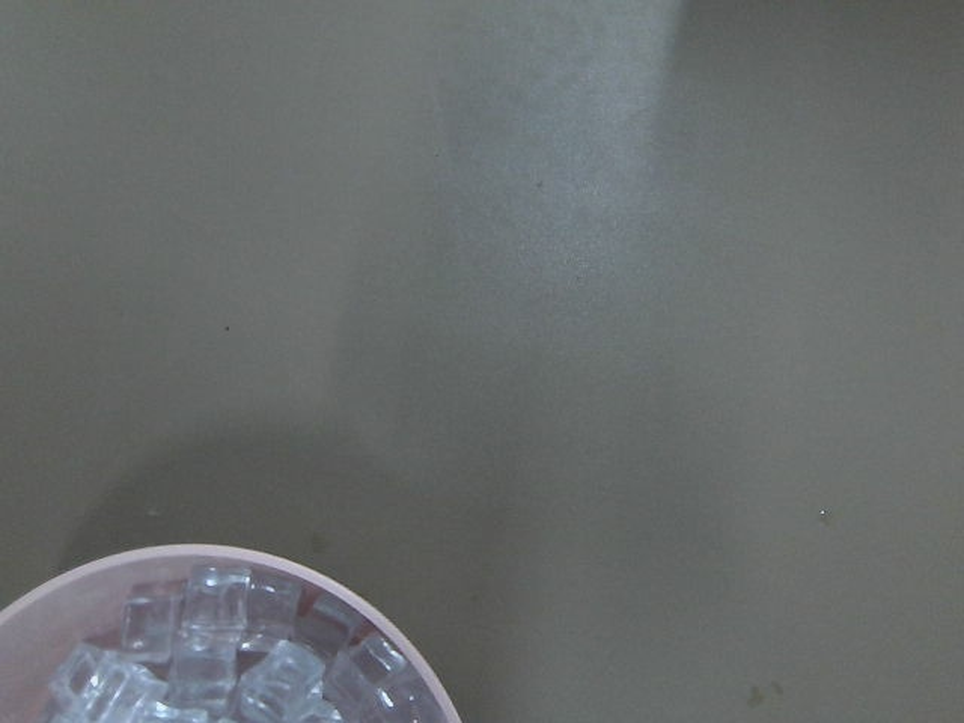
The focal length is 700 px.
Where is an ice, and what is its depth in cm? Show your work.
Location: (273, 595)
Edges: (248, 610), (294, 618)
Span in the image = √((294 − 248)² + (618 − 610)²) = 47 px
Real span ≈ 1.8 cm
Distance = focal length × real span / span in the image = 700 × 1.8 / 47 = 26.8 cm
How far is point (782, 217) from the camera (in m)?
0.358
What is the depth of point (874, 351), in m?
0.344
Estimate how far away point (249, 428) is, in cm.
33.8
